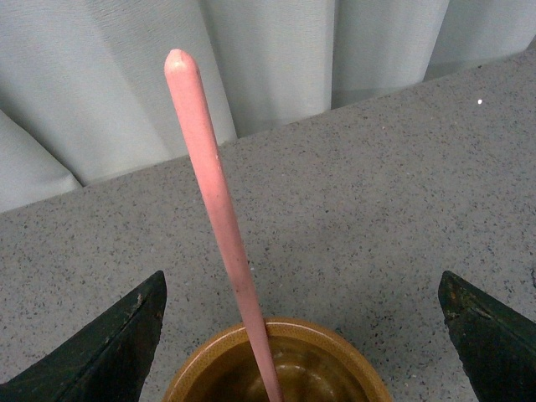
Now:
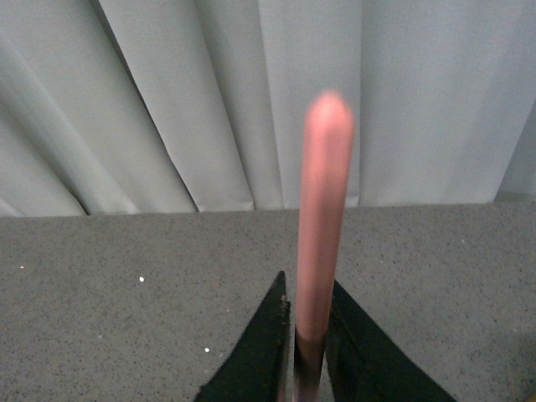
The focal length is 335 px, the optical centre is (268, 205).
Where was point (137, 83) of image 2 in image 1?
out of view
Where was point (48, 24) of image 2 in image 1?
out of view
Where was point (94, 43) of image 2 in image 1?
out of view
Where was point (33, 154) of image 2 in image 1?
out of view
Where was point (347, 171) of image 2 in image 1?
moved
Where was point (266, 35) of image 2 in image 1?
out of view
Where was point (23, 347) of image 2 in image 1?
out of view
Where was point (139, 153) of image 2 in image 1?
out of view
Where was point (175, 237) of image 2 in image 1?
out of view
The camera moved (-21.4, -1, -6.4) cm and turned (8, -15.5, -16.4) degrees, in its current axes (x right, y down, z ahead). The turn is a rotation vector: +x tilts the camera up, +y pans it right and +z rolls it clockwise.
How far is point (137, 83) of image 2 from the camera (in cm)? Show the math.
Same point in image 1: out of view, so can't triangulate
Estimated depth ≈ 31.1 cm
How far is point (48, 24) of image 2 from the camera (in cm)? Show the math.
Same point in image 1: out of view, so can't triangulate
Estimated depth ≈ 28.7 cm
